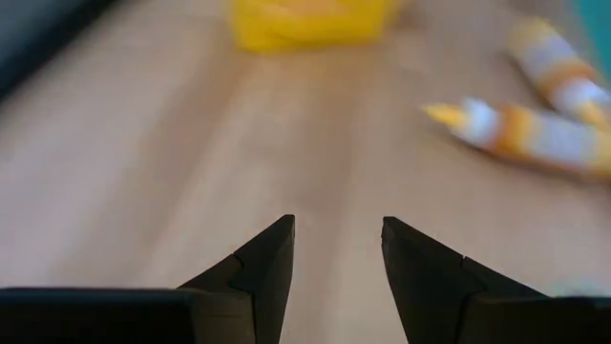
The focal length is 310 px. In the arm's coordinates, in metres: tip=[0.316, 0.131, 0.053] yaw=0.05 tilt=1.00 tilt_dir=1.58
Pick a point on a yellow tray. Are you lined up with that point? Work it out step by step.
Yellow tray: pixel (305, 22)
Going straight down, the gripper lands at: (319, 285)
Gap right in the picture ≈ -0.011 m
Gap up in the picture ≈ 0.202 m
Picture right, in the arm's axes = (cos(yaw), sin(yaw)) = (cos(0.05), sin(0.05)) = (0.999, 0.050)
Picture up, in the arm's axes = (-sin(yaw), cos(yaw)) = (-0.050, 0.999)
Move = gap right × picture right + gap up × picture up = -0.011 × (0.999, 0.050) + 0.202 × (-0.050, 0.999) = (-0.021, 0.201) m
New position = tip + move = (0.316, 0.131) + (-0.021, 0.201) = (0.295, 0.332) m
Distance to move = √((-0.021)² + 0.201²) = 0.202 m
Lined up (within 0.02 m)? 0.202 ≥ 0.02, so no
